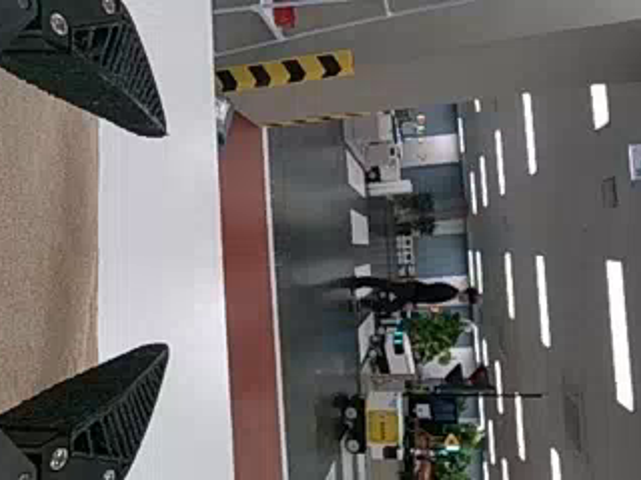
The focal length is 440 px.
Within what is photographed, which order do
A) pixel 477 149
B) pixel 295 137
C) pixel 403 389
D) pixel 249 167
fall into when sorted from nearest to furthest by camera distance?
pixel 249 167, pixel 295 137, pixel 403 389, pixel 477 149

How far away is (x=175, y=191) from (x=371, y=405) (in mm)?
5034

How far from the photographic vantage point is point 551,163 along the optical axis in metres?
5.248

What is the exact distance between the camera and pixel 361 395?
20.758 feet

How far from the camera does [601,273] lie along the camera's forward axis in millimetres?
3974

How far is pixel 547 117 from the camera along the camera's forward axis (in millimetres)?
5224

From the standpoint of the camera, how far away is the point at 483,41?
6.619 ft

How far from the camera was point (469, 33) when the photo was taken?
2032 mm

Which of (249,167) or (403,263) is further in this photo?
(403,263)

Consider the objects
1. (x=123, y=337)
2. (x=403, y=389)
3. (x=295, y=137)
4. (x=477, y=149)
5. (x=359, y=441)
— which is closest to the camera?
(x=123, y=337)

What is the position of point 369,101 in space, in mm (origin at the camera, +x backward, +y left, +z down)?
(-2658, -303, -856)

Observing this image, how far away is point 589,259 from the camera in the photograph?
425.0cm

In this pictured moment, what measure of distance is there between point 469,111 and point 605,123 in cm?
619.3

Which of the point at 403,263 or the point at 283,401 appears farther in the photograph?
the point at 403,263

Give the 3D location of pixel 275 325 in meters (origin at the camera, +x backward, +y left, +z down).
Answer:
(-3.360, 0.343, 0.654)

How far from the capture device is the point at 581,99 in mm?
4137

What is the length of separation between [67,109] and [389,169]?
9061 mm

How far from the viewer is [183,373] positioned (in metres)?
0.519

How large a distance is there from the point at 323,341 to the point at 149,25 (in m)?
4.416

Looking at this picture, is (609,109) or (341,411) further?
(341,411)

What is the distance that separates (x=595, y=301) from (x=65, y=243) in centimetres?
484.8

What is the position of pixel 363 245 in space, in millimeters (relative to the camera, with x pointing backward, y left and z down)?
(-8059, -805, 93)

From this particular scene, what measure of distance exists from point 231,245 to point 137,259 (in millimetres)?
2285
